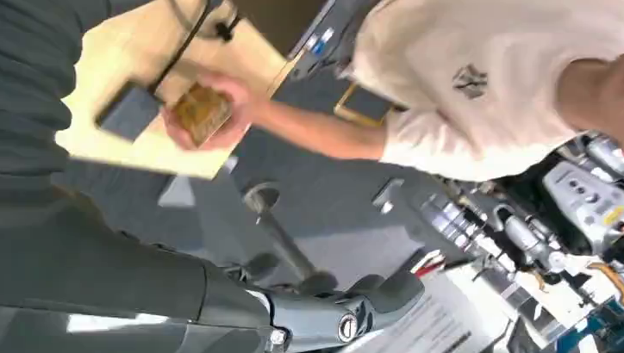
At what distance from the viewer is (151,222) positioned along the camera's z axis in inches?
69.14

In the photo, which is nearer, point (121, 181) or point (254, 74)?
point (254, 74)

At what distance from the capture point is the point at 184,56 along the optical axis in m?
0.460

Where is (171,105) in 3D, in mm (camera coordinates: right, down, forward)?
(-180, -91, 486)

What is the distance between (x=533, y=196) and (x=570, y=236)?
0.778 ft

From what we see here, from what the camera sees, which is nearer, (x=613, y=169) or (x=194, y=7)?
(x=194, y=7)

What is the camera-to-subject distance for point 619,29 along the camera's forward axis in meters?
0.561

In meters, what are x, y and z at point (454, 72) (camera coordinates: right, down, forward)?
(0.254, -0.185, 0.661)

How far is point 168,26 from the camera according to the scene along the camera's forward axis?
1.395 ft

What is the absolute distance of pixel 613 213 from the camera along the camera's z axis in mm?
1597

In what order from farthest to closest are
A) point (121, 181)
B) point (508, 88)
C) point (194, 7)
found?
point (121, 181), point (508, 88), point (194, 7)

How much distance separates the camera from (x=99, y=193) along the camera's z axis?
1.457 meters

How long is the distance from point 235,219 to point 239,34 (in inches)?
49.37

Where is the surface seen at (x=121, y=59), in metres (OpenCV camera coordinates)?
(-0.209, -0.128, 0.417)

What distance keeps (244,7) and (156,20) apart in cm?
20.2

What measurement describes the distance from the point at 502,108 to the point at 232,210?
1.286m

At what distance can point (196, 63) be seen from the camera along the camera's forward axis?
477 mm

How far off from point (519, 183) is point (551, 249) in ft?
1.186

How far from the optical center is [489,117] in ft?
2.095

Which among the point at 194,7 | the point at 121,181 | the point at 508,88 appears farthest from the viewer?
the point at 121,181

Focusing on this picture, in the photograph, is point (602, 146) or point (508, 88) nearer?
point (508, 88)

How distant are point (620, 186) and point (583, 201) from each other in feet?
0.728

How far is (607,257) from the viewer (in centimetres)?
161.1
